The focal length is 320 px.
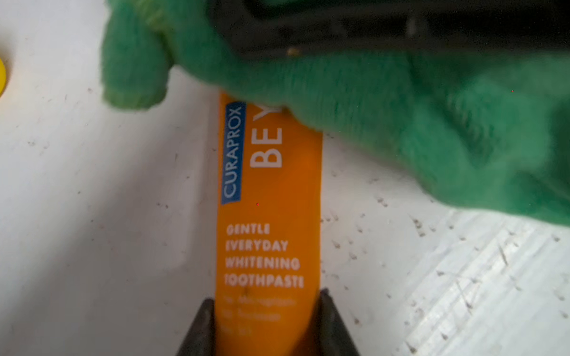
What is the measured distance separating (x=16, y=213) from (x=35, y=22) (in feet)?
0.282

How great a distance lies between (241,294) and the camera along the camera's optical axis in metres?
0.089

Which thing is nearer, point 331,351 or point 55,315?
point 331,351

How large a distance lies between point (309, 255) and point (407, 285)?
0.136 ft

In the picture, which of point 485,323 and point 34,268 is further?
point 34,268

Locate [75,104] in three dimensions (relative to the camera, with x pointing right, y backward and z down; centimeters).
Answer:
(-9.4, -13.3, -3.1)

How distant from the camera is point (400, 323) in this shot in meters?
0.114

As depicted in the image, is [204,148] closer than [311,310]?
No

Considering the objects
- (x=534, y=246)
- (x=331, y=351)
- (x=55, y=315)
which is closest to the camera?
(x=331, y=351)

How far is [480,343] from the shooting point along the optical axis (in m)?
0.111

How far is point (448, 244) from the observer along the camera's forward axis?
11.2cm

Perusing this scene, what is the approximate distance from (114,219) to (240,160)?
71 millimetres

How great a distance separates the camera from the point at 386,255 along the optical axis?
11.5 centimetres

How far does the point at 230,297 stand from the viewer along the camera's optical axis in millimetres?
90

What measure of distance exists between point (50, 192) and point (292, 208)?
0.369 ft

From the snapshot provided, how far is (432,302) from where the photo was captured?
11.3 cm

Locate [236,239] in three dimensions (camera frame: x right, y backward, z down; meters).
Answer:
(-0.014, -0.091, 0.015)

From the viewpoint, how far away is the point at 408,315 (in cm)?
11.4

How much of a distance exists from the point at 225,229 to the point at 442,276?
72 mm

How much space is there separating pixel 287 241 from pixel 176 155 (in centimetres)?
6.2

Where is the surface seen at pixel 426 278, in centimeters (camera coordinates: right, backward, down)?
(4.6, -11.3, 3.0)

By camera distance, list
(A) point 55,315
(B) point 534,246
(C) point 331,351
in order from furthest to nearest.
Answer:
(A) point 55,315
(B) point 534,246
(C) point 331,351

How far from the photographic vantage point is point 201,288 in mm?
124
